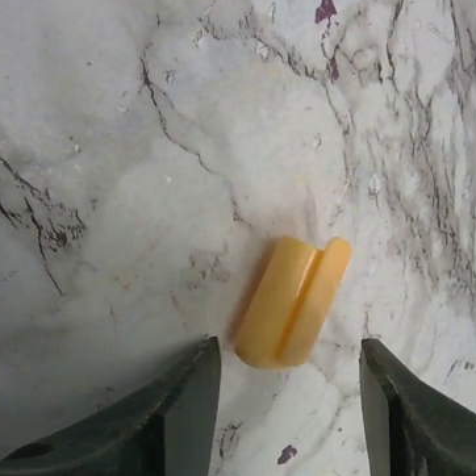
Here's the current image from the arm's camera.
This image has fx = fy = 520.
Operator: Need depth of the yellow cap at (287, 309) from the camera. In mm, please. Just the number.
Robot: 149
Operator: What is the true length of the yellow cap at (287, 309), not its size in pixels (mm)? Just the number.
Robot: 38
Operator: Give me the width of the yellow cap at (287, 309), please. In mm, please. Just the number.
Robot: 23
